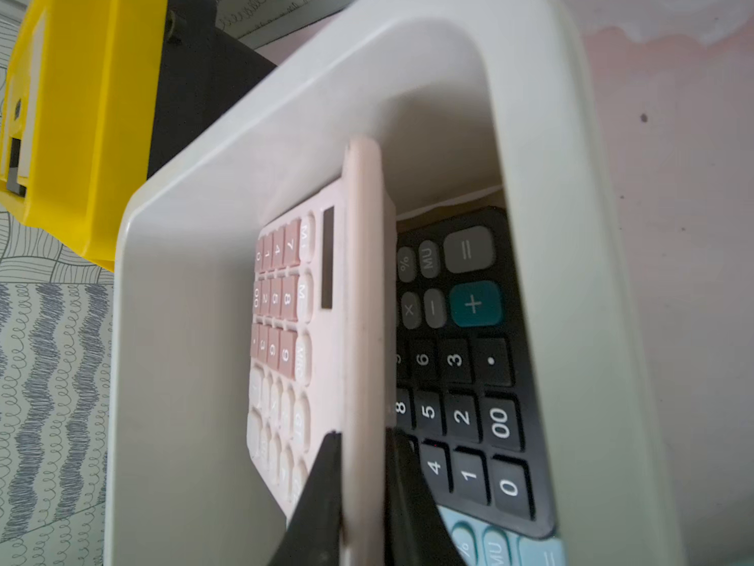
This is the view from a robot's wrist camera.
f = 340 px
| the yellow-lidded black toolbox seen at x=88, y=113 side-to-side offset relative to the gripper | 6in left |
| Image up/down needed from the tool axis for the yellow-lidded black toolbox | Up |
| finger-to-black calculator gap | 3in |
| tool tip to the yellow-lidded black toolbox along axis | 5in |
